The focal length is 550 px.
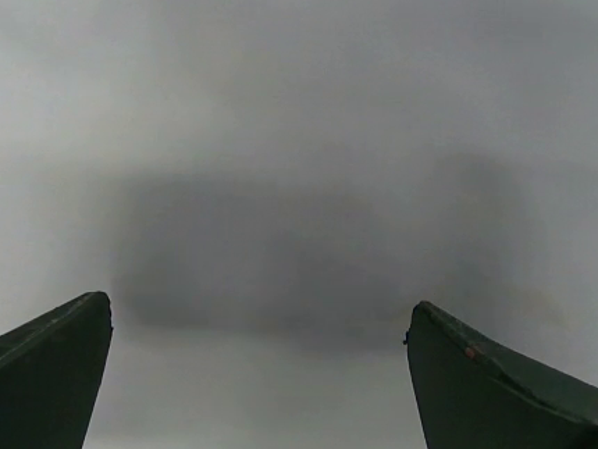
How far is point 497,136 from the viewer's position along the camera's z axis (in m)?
0.14

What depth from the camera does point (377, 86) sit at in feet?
0.46

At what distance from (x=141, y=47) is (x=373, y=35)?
58 millimetres

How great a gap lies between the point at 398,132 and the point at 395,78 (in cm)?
1.4

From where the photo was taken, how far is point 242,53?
13.8 cm

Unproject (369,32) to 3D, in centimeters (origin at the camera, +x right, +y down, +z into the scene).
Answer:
(1.7, -4.7, 13.6)

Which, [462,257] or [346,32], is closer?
[346,32]

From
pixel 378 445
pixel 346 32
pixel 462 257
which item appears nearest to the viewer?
pixel 346 32

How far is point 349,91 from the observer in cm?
14.1

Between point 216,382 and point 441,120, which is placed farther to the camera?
point 216,382

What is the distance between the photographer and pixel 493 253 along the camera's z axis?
156 millimetres

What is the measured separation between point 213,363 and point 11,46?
0.344ft

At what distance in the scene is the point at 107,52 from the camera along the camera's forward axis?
0.449 ft

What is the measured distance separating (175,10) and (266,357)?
101 millimetres

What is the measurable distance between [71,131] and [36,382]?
2.76 inches

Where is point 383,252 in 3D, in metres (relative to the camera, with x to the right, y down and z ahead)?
(0.024, 0.008, 0.156)

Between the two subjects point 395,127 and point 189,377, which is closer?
point 395,127

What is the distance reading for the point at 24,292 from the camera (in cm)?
16.0

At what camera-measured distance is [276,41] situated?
5.38 inches

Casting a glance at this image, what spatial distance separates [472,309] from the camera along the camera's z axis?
6.38 inches

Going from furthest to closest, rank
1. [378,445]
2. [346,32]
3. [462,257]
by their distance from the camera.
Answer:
1. [378,445]
2. [462,257]
3. [346,32]

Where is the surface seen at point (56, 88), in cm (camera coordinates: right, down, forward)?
(-6.3, -3.5, 14.0)

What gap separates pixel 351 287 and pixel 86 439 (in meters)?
0.10
